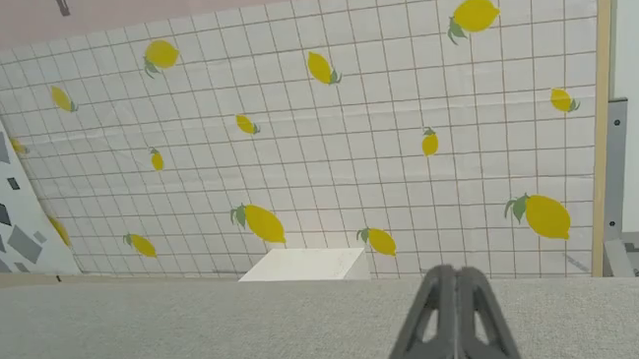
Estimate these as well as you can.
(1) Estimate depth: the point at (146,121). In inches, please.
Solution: approximately 43.9 in
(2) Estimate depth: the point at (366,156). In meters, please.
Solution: approximately 0.935 m
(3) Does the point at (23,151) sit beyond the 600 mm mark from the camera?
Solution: yes
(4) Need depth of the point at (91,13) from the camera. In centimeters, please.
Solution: approximately 106.9 cm
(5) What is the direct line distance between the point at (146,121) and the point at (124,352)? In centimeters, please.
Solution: approximately 77.6 cm
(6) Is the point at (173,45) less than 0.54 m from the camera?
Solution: no
